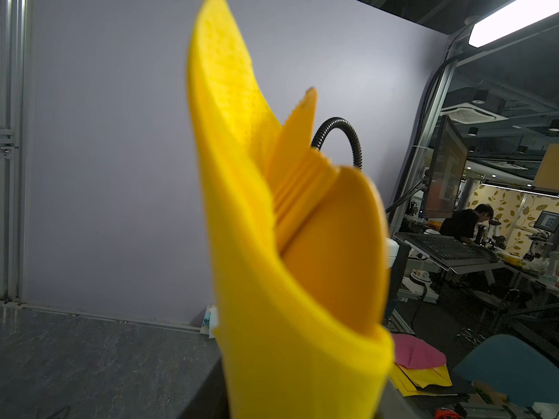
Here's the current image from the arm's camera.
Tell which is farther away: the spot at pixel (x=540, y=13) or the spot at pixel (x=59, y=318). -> I'd go with the spot at pixel (x=59, y=318).
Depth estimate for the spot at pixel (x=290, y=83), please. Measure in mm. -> I'd say 623 mm.
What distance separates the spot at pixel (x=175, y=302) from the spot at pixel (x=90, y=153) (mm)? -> Approximately 441 mm.
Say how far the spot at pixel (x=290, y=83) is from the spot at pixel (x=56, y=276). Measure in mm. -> 810 mm or so.
